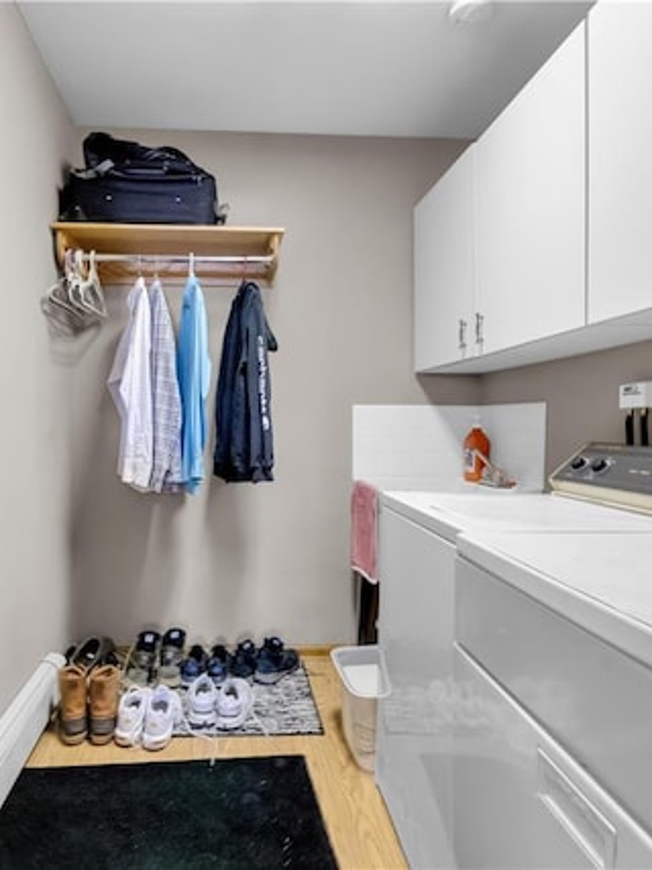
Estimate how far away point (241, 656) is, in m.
2.132
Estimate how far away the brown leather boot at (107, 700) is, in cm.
173.4
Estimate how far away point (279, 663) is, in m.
2.156
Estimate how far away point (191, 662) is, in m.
2.045
